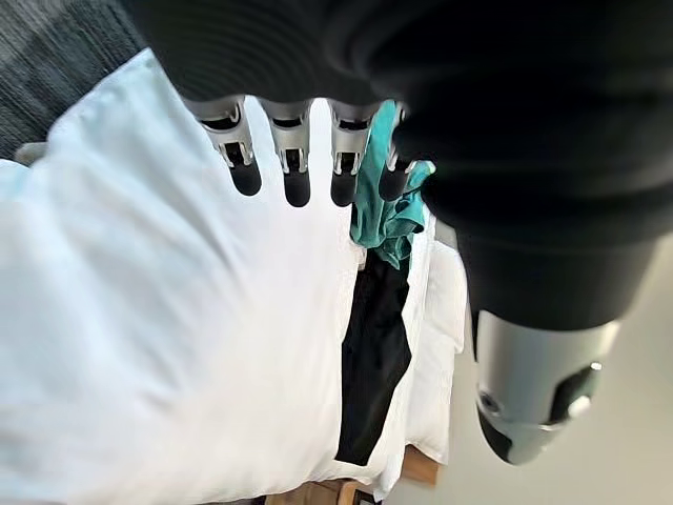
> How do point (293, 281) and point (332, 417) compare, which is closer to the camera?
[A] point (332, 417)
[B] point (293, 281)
B
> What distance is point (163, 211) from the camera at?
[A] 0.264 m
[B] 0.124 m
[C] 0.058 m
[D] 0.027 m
A
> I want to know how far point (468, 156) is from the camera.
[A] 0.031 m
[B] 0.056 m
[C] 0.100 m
B
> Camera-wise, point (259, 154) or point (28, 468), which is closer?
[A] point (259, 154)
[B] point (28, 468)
B
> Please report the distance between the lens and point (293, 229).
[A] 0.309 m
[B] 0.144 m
A
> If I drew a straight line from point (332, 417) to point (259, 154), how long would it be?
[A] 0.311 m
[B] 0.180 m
A
